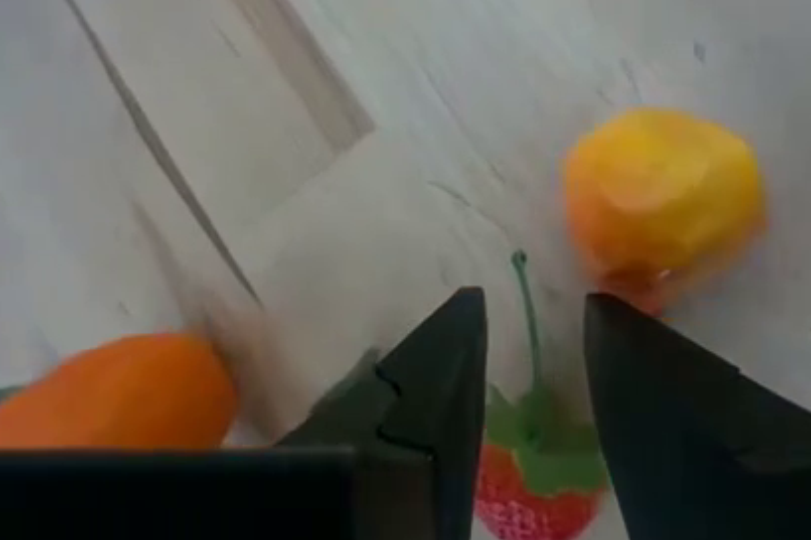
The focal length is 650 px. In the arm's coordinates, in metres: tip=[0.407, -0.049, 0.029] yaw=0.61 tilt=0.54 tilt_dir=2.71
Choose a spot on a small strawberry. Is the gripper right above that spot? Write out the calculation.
Small strawberry: pixel (519, 487)
Where the gripper would land: (551, 312)
Gap right in the image ≈ -0.004 m
Gap up in the image ≈ -0.030 m
Image right, in the arm's axes = (cos(yaw), sin(yaw)) = (cos(0.61), sin(0.61)) = (0.820, 0.573)
Image up, in the arm's axes = (-sin(yaw), cos(yaw)) = (-0.573, 0.820)
Move = gap right × image right + gap up × image up = -0.004 × (0.820, 0.573) + (-0.030) × (-0.573, 0.820) = (0.014, -0.027) m
New position = tip + move = (0.407, -0.049) + (0.014, -0.027) = (0.421, -0.076) m
Distance to move = √(0.014² + (-0.027)²) = 0.030 m
Lined up (within 0.02 m)? 0.030 ≥ 0.02, so no
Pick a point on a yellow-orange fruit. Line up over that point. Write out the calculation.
Yellow-orange fruit: pixel (660, 203)
Where the gripper would land: (551, 312)
Gap right in the image ≈ 0.022 m
Gap up in the image ≈ 0.018 m
Image right, in the arm's axes = (cos(yaw), sin(yaw)) = (cos(0.61), sin(0.61)) = (0.820, 0.573)
Image up, in the arm's axes = (-sin(yaw), cos(yaw)) = (-0.573, 0.820)
Move = gap right × image right + gap up × image up = 0.022 × (0.820, 0.573) + 0.018 × (-0.573, 0.820) = (0.008, 0.027) m
New position = tip + move = (0.407, -0.049) + (0.008, 0.027) = (0.415, -0.022) m
Distance to move = √(0.008² + 0.027²) = 0.028 m
Lined up before moving (within 0.02 m)? 0.028 ≥ 0.02, so no
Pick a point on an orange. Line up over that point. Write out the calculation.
Orange: pixel (108, 394)
Where the gripper would land: (551, 312)
Gap right in the image ≈ -0.071 m
Gap up in the image ≈ -0.014 m
Image right, in the arm's axes = (cos(yaw), sin(yaw)) = (cos(0.61), sin(0.61)) = (0.820, 0.573)
Image up, in the arm's axes = (-sin(yaw), cos(yaw)) = (-0.573, 0.820)
Move = gap right × image right + gap up × image up = -0.071 × (0.820, 0.573) + (-0.014) × (-0.573, 0.820) = (-0.050, -0.052) m
New position = tip + move = (0.407, -0.049) + (-0.050, -0.052) = (0.357, -0.101) m
Distance to move = √((-0.050)² + (-0.052)²) = 0.072 m
Lined up before moving (within 0.02 m)? 0.072 ≥ 0.02, so no
